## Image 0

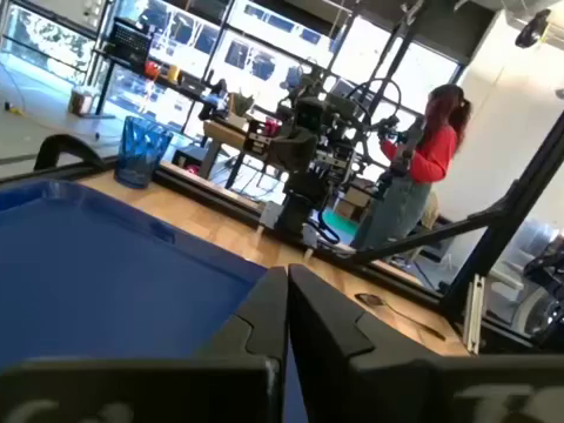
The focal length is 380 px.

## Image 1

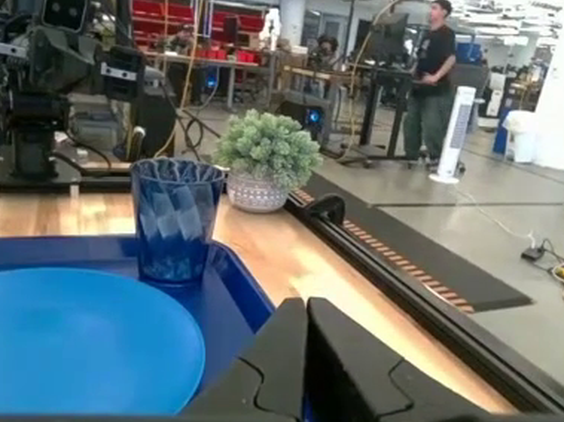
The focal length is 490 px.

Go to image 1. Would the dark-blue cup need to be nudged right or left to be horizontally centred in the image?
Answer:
right
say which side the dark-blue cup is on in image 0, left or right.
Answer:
left
